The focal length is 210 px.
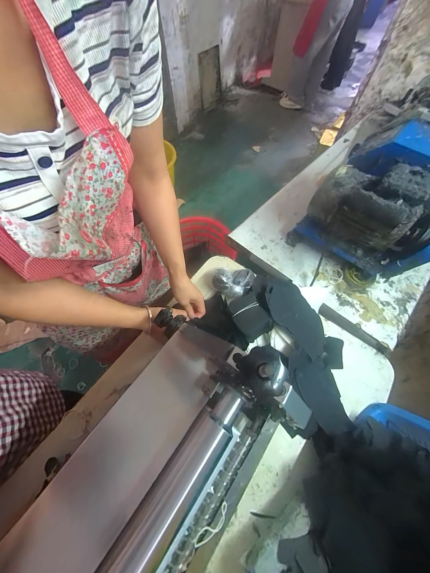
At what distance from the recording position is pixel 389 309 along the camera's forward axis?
51.7 centimetres

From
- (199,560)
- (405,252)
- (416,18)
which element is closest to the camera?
(199,560)

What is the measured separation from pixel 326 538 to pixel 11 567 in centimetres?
42.3

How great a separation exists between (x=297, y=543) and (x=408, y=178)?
0.675 meters

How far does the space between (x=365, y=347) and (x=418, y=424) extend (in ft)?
0.518

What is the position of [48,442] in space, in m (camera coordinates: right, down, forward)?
(-0.337, 0.316, 0.417)

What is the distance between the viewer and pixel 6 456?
396mm

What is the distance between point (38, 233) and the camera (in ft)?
0.695

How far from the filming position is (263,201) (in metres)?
1.746

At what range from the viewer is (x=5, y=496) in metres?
0.362

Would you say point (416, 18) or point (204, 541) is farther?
point (416, 18)

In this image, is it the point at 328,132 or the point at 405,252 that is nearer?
the point at 405,252

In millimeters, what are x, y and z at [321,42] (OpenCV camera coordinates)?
(933, -2134, 1800)

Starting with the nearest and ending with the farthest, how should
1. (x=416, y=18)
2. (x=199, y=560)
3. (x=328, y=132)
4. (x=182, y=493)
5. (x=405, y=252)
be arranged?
(x=182, y=493), (x=199, y=560), (x=405, y=252), (x=416, y=18), (x=328, y=132)

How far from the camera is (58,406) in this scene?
0.569 metres

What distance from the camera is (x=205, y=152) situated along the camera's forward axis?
2.017 m

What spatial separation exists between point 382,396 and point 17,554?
650 mm

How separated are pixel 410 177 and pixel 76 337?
0.793 m

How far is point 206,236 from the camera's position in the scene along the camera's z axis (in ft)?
4.392

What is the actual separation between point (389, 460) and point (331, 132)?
1952mm

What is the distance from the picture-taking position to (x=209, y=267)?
1.947ft

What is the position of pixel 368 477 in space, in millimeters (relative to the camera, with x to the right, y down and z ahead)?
(257, 320, 343)
